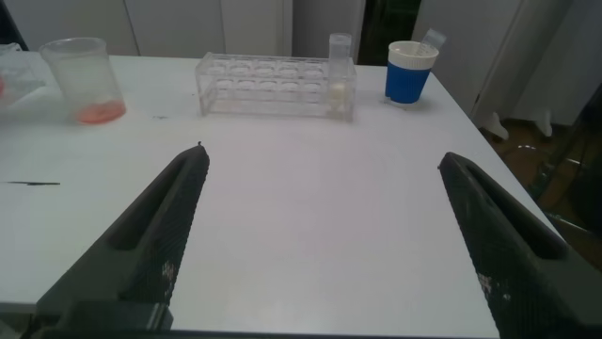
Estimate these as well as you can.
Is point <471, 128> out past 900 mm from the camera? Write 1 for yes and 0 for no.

0

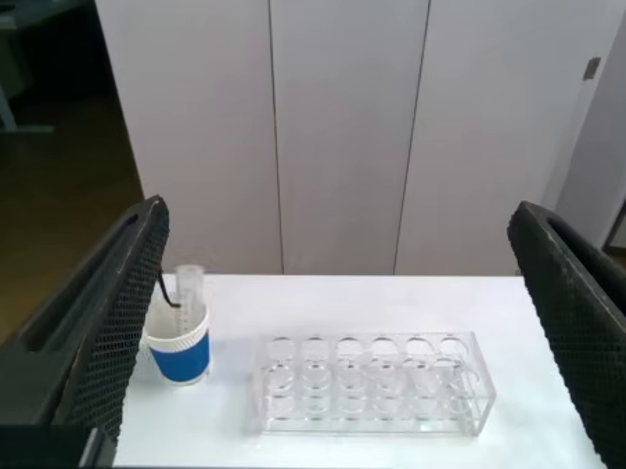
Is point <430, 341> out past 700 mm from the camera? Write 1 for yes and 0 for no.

0

